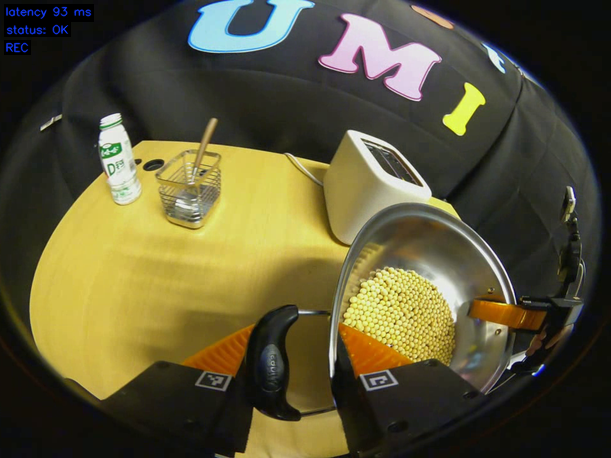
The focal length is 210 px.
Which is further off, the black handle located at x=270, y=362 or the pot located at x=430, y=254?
pot
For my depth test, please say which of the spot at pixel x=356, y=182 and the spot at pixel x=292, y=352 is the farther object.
spot at pixel x=356, y=182
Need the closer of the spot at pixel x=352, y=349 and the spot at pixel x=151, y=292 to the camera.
spot at pixel x=352, y=349
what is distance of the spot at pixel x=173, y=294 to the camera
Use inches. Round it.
9
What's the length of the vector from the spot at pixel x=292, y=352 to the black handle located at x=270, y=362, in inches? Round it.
7
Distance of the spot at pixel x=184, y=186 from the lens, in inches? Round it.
9
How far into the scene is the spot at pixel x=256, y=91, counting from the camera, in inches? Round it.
18
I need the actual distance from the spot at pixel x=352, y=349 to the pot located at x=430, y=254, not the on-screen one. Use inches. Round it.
7
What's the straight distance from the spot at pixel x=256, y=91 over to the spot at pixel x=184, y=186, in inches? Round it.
18
